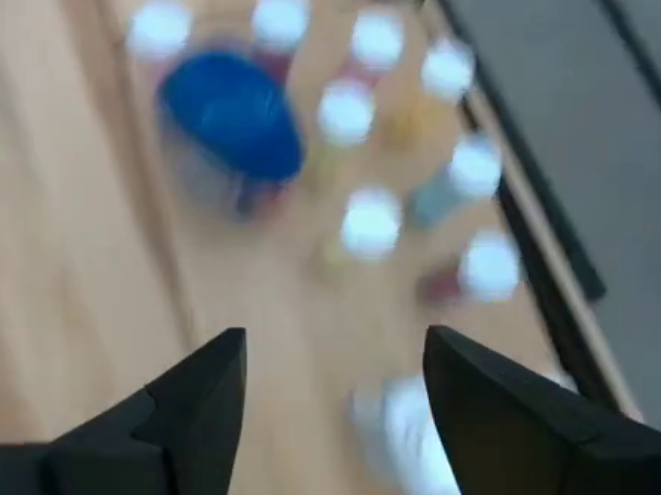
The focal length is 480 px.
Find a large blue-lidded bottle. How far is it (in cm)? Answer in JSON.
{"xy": [228, 121], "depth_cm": 18.2}
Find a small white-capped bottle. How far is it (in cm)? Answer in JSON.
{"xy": [277, 42], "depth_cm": 22.9}
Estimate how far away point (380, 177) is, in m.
0.291
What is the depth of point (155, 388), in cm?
7.5
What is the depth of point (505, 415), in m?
0.070
